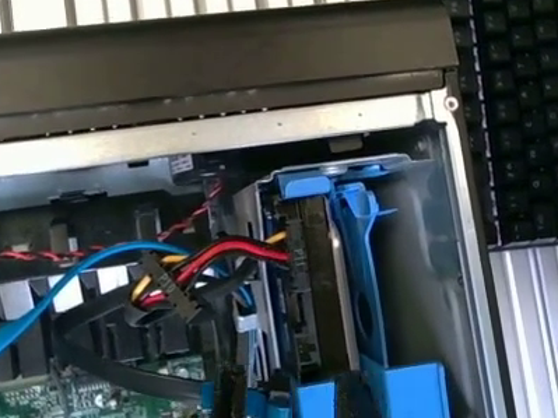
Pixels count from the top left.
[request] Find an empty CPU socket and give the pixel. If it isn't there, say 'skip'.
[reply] skip
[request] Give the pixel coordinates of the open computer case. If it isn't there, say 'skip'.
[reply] 122,70
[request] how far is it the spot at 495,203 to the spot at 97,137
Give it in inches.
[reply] approx. 10.6 inches
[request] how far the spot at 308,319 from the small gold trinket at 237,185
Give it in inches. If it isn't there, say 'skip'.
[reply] skip
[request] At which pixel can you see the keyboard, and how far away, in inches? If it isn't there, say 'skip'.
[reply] 513,34, 14.0 inches
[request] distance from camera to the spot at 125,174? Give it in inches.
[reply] approx. 8.3 inches
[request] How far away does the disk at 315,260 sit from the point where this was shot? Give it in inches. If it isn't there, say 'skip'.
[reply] approx. 7.8 inches
